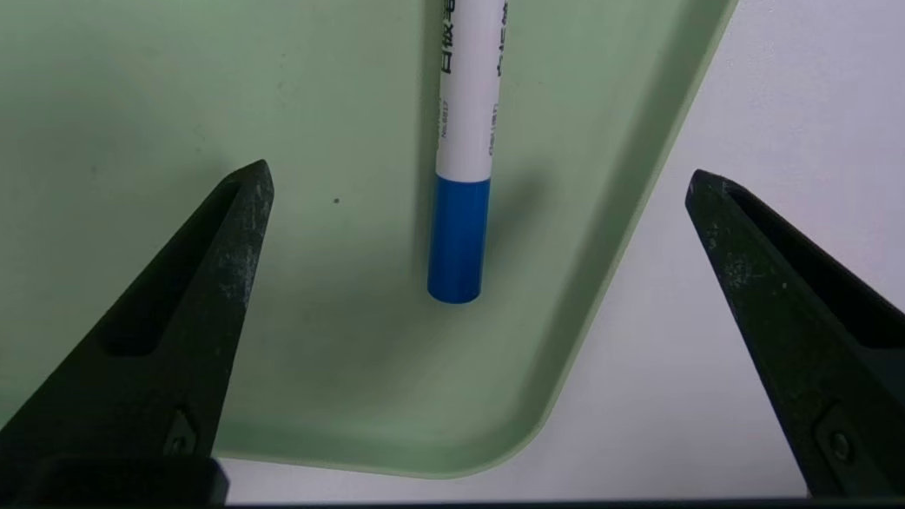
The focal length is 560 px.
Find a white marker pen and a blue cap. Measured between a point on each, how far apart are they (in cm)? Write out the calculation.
White marker pen: at (465, 92), depth ≈ 14.3 cm
Blue cap: at (459, 241), depth ≈ 15.8 cm
Offset in the image plane ≈ 3.9 cm
Depth offset = 15.8 - 14.3 = 1.5 cm
Straight-line distance = sqrt(offset in the image plane^2 + depth offset^2) = sqrt(3.9^2 + 1.5^2) = 4.2 cm
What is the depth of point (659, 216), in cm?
18.3
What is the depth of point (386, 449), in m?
0.198
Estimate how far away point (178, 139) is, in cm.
15.1
